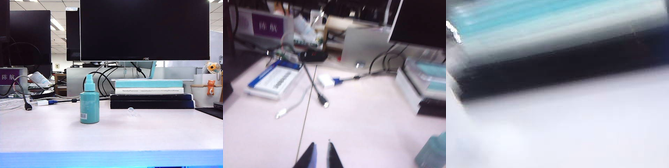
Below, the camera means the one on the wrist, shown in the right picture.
Measured in 3D, the distance from the point at column 523, row 28 to the point at column 567, row 25 is 54mm.
Relative to the camera, the point at column 582, row 130 sits at a depth of 331mm.
The actual distance between the point at column 582, row 130 and the point at column 624, row 30 is close to 119mm.
The distance between the lens and the point at column 567, row 25 is 397mm.
